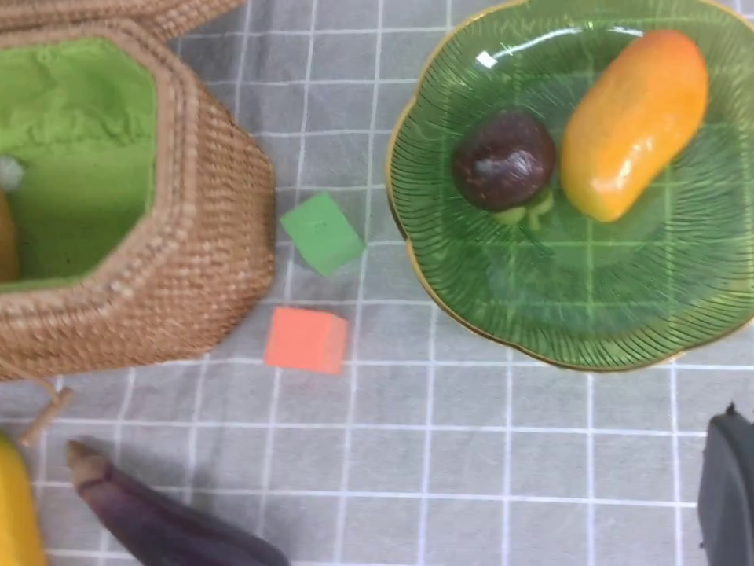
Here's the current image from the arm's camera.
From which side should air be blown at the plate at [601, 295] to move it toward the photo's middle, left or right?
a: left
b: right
b
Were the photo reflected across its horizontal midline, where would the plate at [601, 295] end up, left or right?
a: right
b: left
a
